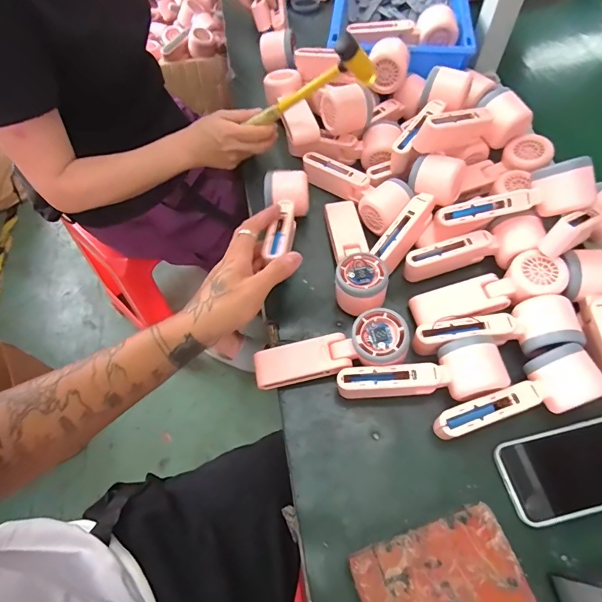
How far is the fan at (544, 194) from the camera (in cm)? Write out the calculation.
Edges: (440, 224), (595, 179)
True span ≈ 18.7 cm
Span in pixels = √((595 − 440)² + (224 − 179)²) = 161 px
Focal length ≈ 400 px
Depth = focal length × true span / span in pixels = 400 × 18.7 / 161 = 46.5 cm
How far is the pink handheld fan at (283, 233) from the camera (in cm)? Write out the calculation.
Edges: (281, 170), (278, 257)
True span ≈ 10.9 cm
Span in pixels = √((281 − 278)² + (257 − 170)²) = 87 px
Depth = focal length × true span / span in pixels = 400 × 10.9 / 87 = 50.1 cm
